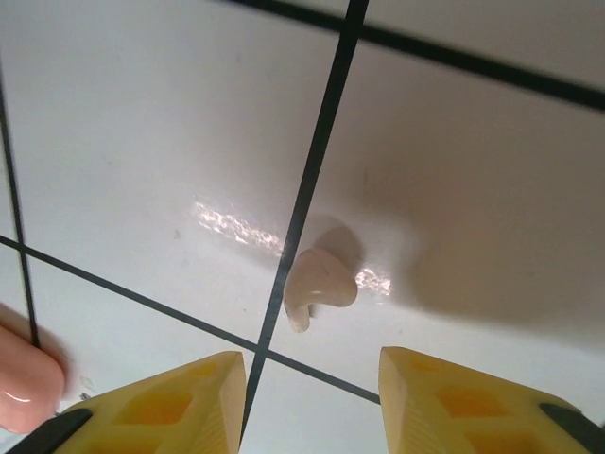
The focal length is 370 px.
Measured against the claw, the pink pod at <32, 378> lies left.
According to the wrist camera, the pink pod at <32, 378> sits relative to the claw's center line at 0.051m down.
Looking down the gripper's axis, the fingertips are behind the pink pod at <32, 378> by 0.042m.
